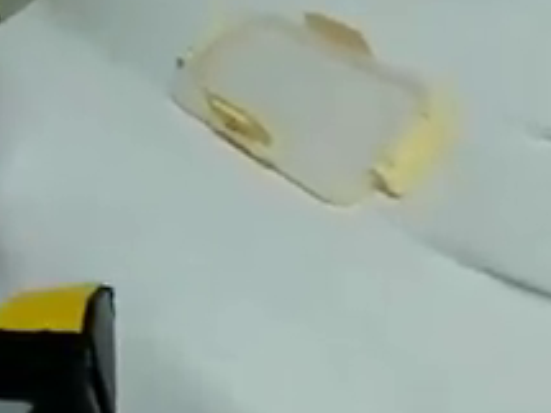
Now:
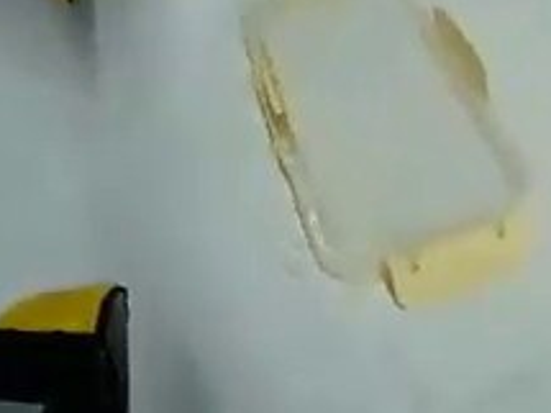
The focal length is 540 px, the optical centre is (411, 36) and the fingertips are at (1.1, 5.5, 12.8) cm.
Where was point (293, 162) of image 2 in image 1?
[273, 151]
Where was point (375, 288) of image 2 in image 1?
[372, 196]
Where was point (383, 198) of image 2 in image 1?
[342, 142]
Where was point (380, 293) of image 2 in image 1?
[378, 197]
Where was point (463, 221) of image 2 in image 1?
[402, 126]
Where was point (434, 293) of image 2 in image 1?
[415, 175]
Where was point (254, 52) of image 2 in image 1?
[198, 104]
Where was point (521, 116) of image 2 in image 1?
[403, 52]
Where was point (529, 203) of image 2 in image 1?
[436, 95]
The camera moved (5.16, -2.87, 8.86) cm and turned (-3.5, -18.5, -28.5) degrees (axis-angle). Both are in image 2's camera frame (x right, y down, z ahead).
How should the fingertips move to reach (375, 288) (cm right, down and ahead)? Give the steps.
Same point in image 1: (372, 196)
Lens distortion: too large to triangulate
Depth by eye ≈ 20.6 cm
Right of the camera ≈ -1.5 cm
Down from the camera ≈ 10.4 cm
Offset = (right, down, depth) - fingertips = (-1.5, 10.4, 20.6) - (1.1, 5.5, 12.8) = (-2.6, 4.9, 7.8) cm
If I closed now, would that point be between the fingertips? no
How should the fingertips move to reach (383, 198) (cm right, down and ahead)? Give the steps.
Same point in image 1: (342, 142)
Lens distortion: small
With the camera's turn undone = (342, 142) rotated by (3.5, 18.5, 28.5) degrees = (477, 106)
Parallax in x = 477 - 383 = 94 px
Pixels from centre = 477 - 411 = 66 px
Depth = (focal length * move right - pixels from centre * move ahead) / parallax = (540 * 5.16 - 66 * 8.86) / 94 = (2786.4 - 584.76) / 94 = 2201.64 / 94 = 23.4 cm
Right of the camera ≈ -1.3 cm
Down from the camera ≈ 7.2 cm
Offset = (right, down, depth) - fingertips = (-1.3, 7.2, 23.4) - (1.1, 5.5, 12.8) = (-2.4, 1.7, 10.6) cm
If I closed now, would that point be between the fingertips? no
